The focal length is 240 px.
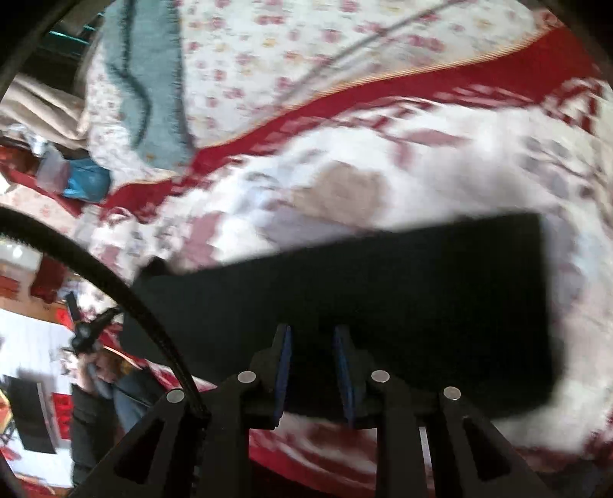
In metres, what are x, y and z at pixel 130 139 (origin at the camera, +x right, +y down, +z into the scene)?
(-0.496, -0.369, 0.441)

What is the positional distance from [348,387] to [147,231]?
63.3cm

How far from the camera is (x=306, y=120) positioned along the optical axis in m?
0.270

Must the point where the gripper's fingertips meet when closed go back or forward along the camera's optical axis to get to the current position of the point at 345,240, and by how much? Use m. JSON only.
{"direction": "forward", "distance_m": 0.026}

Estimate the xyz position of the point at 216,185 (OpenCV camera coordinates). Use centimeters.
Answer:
(-14.4, -13.4, 33.1)

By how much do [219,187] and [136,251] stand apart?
42.6 cm

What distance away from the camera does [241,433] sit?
5.4 cm

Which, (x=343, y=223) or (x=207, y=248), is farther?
(x=207, y=248)

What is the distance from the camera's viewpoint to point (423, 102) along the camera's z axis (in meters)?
0.184

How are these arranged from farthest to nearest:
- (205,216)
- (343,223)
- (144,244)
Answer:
1. (144,244)
2. (205,216)
3. (343,223)

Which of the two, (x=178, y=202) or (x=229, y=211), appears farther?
(x=178, y=202)

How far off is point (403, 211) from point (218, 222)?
0.731 ft

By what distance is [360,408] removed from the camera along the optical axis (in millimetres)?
67

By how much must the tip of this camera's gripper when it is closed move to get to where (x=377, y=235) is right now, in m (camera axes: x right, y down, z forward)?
(0.043, -0.060, 0.016)

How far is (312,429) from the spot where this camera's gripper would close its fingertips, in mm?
86

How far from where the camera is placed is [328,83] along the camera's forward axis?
0.921 feet

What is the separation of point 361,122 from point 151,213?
24.22 inches

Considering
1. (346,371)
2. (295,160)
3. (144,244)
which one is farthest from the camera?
(144,244)

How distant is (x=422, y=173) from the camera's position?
155mm

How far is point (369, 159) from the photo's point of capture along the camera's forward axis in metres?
0.187

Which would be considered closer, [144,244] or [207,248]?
[207,248]

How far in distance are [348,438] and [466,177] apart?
0.679 feet

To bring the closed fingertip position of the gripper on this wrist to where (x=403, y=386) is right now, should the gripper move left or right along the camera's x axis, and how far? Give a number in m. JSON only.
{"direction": "right", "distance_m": 0.032}

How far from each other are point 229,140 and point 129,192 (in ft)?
1.384

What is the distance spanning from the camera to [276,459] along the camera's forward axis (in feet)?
0.548

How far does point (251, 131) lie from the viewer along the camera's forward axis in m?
0.367

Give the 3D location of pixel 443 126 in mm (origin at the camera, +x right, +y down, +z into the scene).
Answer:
(124, -133, 160)
